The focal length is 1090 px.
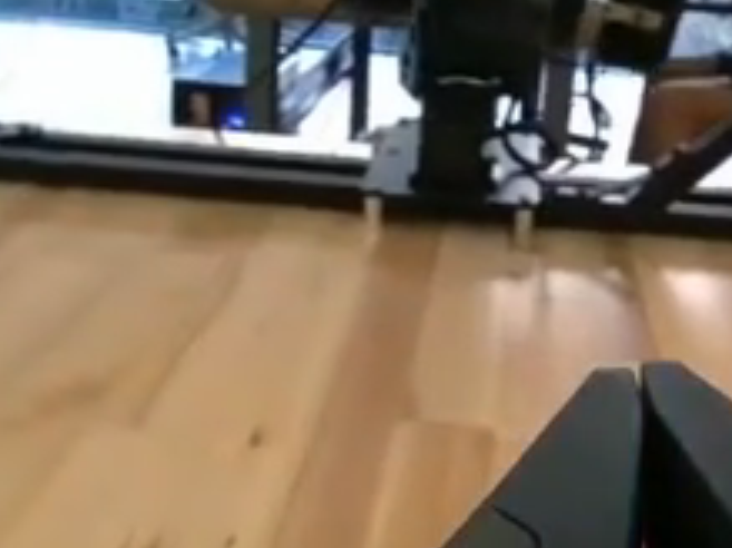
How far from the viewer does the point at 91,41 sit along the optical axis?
4.50 meters

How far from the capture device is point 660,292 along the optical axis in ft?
2.18

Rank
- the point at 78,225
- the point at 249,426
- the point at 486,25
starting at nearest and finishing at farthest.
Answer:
the point at 249,426, the point at 486,25, the point at 78,225

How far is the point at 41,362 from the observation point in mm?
553

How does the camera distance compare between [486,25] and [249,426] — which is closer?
[249,426]

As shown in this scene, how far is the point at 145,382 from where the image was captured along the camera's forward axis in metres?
0.54

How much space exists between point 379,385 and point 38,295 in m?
0.21

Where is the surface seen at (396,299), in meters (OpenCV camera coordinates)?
(0.020, 0.014, 0.639)

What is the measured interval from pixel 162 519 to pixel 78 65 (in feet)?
13.34

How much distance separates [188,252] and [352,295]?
0.12 metres

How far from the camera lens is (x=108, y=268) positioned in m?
0.67

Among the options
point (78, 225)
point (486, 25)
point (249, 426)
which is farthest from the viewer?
point (78, 225)

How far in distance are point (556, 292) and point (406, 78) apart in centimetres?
20.5

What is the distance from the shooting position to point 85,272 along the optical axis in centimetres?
66.1

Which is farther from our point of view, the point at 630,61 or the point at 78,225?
the point at 78,225

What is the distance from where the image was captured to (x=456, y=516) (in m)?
0.44

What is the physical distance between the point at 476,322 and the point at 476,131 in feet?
0.67

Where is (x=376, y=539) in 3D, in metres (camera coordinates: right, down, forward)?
(0.005, 0.100, 0.419)

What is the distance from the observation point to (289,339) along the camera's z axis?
1.919 ft

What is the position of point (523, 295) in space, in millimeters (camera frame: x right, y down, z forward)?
(96, 13, 650)

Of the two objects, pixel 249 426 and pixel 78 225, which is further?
pixel 78 225

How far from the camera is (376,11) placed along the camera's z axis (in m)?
0.59

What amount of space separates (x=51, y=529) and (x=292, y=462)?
9.7cm
